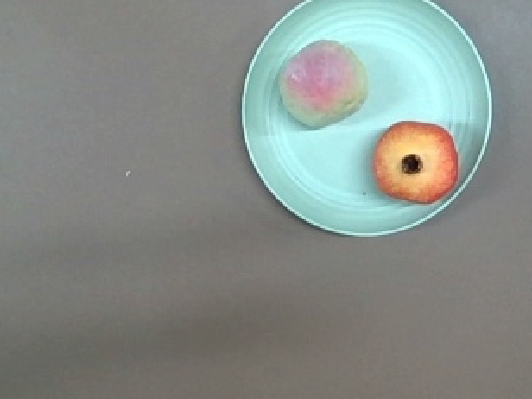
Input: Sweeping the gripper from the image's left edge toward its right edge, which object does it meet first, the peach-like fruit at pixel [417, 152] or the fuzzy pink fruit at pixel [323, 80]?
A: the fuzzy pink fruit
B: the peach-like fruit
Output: A
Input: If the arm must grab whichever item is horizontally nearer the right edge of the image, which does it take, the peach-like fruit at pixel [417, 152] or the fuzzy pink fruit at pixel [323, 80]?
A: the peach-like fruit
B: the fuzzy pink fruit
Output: A
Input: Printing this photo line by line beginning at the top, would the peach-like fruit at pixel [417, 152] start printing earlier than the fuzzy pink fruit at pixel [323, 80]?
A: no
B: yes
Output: A
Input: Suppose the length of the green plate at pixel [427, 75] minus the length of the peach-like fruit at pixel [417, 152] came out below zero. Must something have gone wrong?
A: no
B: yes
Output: B
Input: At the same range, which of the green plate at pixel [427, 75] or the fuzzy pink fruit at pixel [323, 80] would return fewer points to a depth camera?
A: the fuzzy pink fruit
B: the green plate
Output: A
